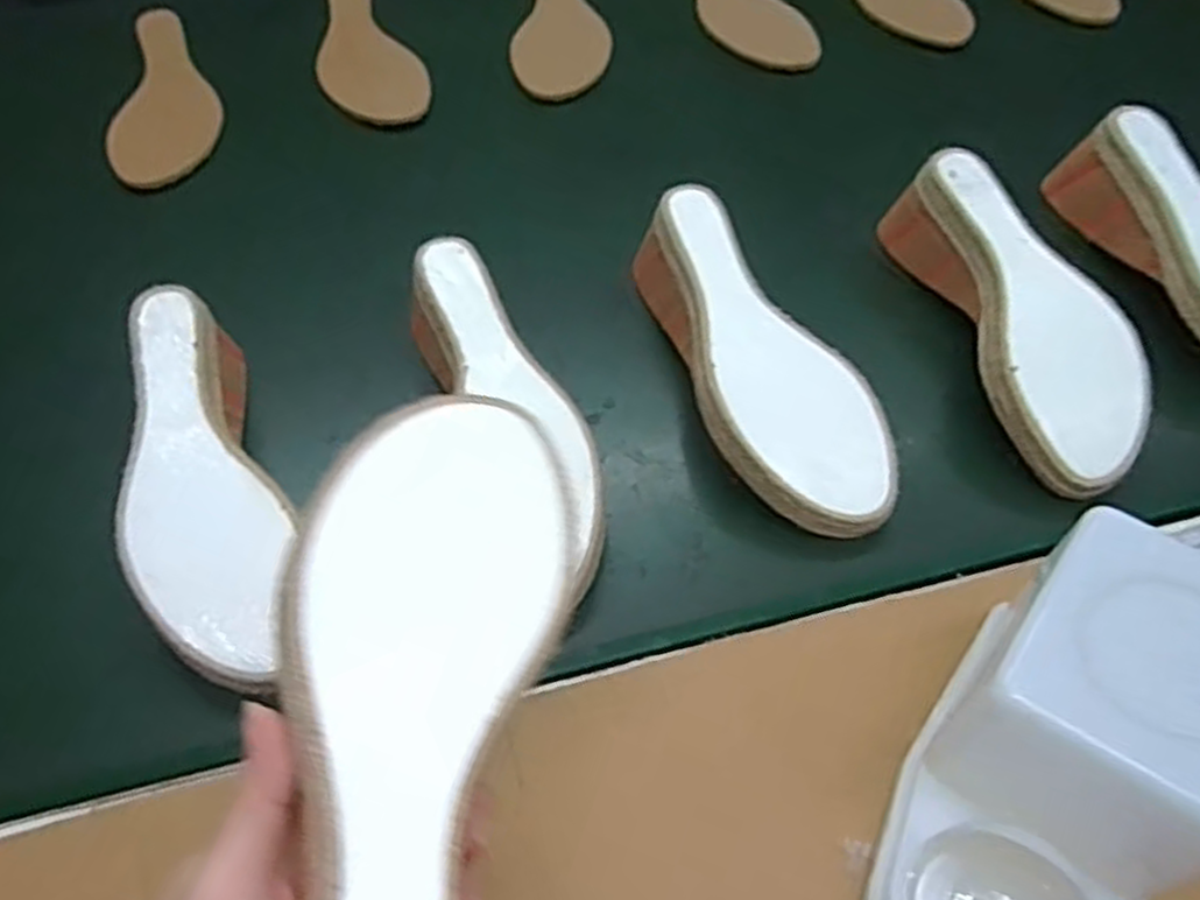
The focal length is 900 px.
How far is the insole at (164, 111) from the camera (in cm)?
71.4
